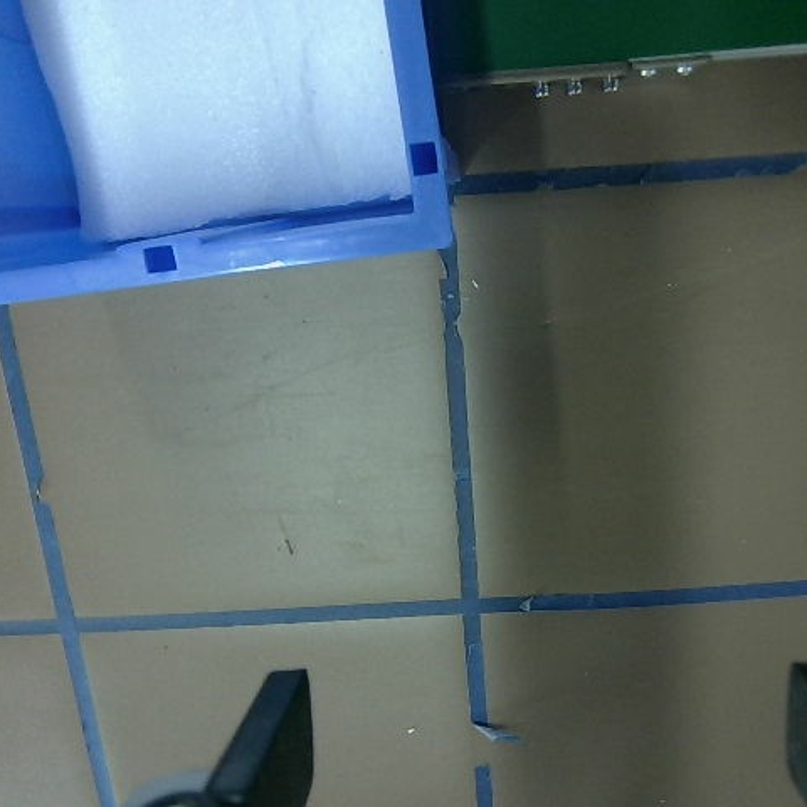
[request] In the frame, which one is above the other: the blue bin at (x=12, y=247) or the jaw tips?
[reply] the blue bin at (x=12, y=247)
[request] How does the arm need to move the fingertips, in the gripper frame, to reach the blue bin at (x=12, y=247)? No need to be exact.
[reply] 211 millimetres to the left, then 105 millimetres up, then 178 millimetres forward
